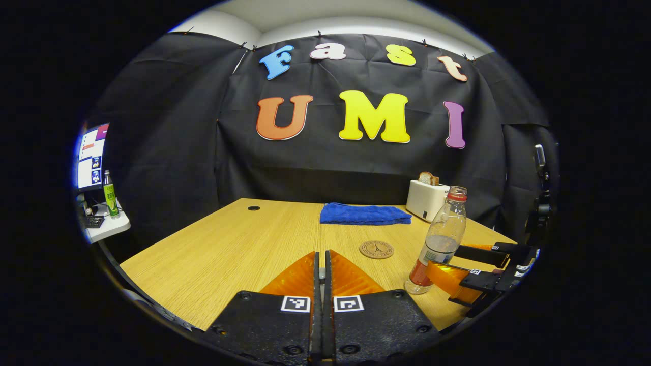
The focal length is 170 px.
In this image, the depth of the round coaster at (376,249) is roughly 13.8in.
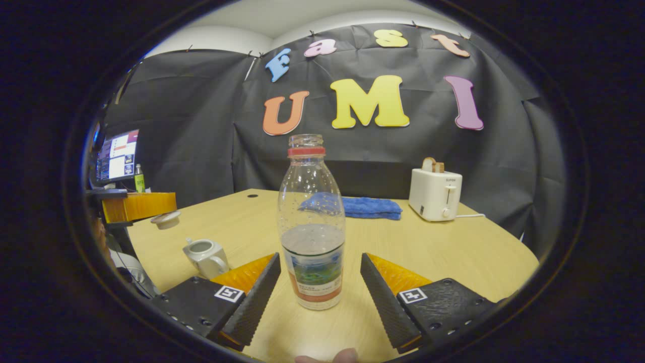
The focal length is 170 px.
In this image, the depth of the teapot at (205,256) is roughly 6.5in.
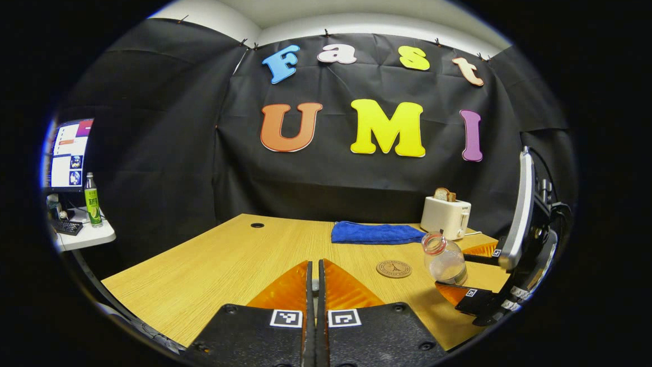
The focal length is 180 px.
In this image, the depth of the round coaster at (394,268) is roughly 14.1in.
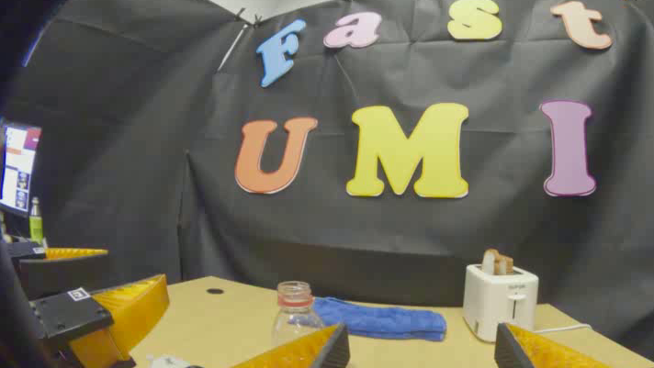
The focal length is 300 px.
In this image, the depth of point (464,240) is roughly 25.8in.
